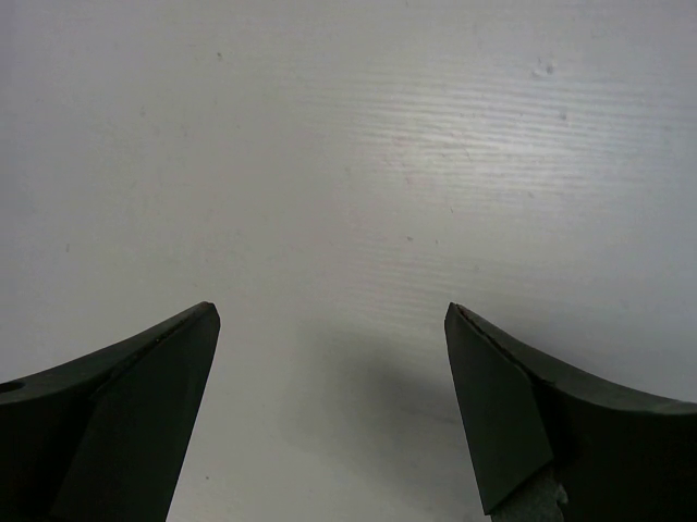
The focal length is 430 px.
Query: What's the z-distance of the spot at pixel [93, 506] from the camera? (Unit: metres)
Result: 0.080 m.
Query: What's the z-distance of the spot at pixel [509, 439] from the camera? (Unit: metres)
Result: 0.094 m.
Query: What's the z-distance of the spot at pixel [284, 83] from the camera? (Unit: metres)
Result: 0.243 m.
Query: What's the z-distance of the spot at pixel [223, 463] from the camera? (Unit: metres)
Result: 0.277 m.
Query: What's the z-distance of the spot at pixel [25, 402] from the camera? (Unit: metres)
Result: 0.063 m.
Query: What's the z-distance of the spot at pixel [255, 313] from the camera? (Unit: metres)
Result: 0.260 m.
